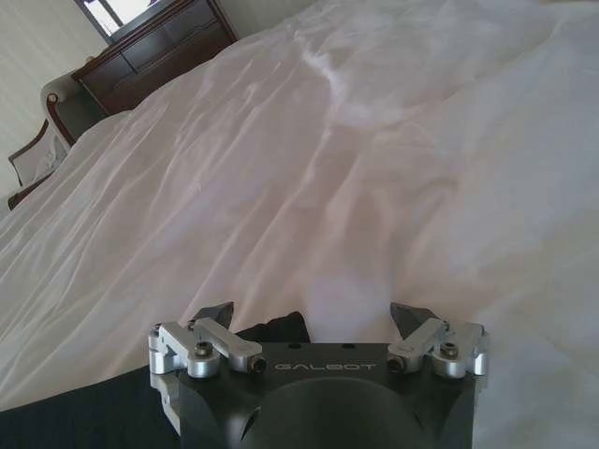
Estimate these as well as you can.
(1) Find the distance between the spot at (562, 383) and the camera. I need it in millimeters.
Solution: It's 142 millimeters away.
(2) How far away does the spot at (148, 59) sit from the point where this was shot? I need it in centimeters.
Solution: It's about 261.3 centimeters away.
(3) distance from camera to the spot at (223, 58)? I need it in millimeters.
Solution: It's 1183 millimeters away.
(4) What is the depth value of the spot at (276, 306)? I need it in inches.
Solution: 9.7 inches.
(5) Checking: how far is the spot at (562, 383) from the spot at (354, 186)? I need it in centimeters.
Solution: ~19.5 centimeters
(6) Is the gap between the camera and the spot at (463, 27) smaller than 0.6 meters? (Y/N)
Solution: Y
